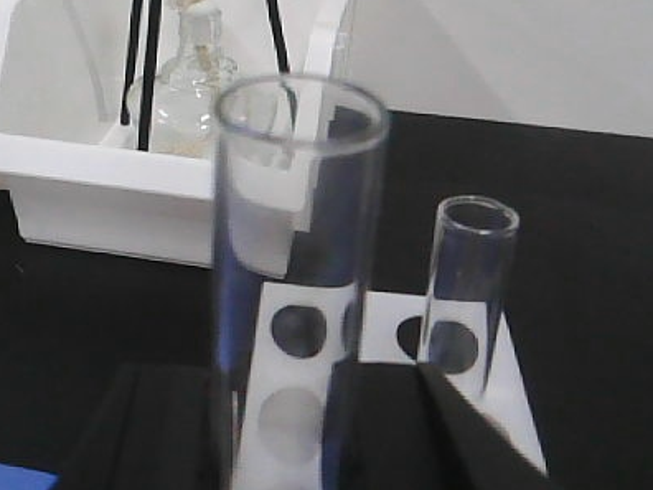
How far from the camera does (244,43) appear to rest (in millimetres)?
441

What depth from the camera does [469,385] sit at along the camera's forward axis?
0.25 m

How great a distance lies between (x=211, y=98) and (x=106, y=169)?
0.344ft

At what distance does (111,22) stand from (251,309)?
40.5cm

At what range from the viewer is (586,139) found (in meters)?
0.54

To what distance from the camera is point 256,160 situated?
88 millimetres

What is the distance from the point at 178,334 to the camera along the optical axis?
13.50 inches

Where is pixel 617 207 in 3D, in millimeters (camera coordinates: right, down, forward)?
(161, -22, 468)

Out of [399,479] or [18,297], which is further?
[18,297]

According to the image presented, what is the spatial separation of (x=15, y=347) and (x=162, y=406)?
0.26m

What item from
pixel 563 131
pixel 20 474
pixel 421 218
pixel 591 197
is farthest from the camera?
pixel 563 131

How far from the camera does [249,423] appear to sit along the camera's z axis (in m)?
0.10

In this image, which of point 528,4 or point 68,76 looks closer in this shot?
point 68,76

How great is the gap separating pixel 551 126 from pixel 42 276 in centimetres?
34.6

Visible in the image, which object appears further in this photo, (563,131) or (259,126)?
(563,131)

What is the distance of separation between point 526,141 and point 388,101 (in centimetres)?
9.5

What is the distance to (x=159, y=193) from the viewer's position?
334 mm

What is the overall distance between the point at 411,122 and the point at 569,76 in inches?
4.07

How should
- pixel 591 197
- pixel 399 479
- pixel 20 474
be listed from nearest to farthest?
pixel 399 479 < pixel 20 474 < pixel 591 197

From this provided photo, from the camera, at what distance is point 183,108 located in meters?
0.41

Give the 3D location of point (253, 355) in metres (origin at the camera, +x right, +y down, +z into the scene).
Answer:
(-0.009, 0.013, 0.096)

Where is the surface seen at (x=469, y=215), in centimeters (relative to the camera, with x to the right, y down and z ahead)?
(3.7, -0.8, 21.3)

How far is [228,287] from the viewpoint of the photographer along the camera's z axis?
0.09 metres
